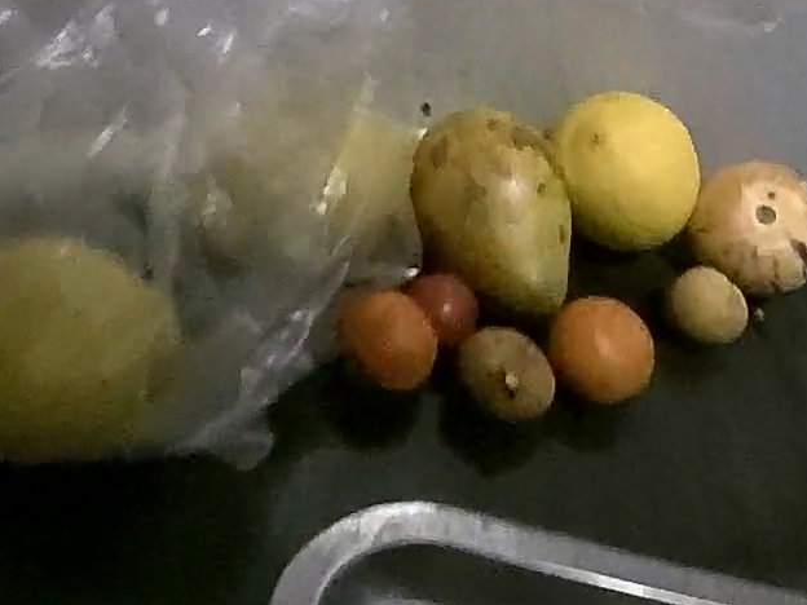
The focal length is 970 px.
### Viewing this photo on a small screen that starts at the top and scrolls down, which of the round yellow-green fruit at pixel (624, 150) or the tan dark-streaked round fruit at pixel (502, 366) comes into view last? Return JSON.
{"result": "the tan dark-streaked round fruit"}

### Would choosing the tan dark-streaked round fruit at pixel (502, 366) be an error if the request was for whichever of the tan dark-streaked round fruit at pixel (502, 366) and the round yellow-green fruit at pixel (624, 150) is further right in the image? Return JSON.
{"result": "yes"}

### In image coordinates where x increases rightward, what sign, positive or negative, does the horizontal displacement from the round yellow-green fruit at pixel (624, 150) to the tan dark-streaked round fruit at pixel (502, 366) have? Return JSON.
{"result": "negative"}

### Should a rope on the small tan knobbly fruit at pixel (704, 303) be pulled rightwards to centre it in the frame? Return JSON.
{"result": "no"}

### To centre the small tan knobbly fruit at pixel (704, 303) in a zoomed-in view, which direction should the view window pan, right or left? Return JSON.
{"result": "right"}

